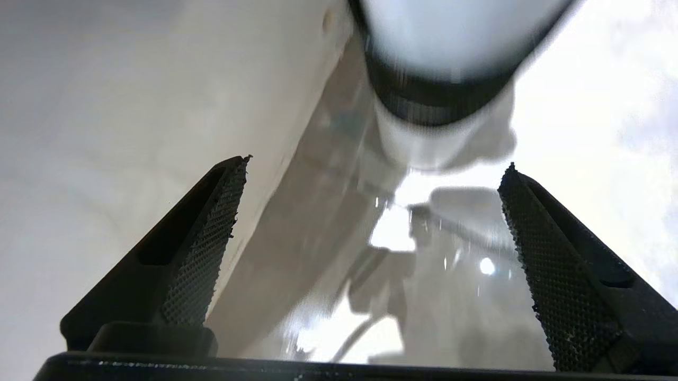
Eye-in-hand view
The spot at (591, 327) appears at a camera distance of 0.072 metres.
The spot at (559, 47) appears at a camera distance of 0.270 metres.
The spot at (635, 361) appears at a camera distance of 0.062 metres.
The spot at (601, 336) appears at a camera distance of 0.070 metres.
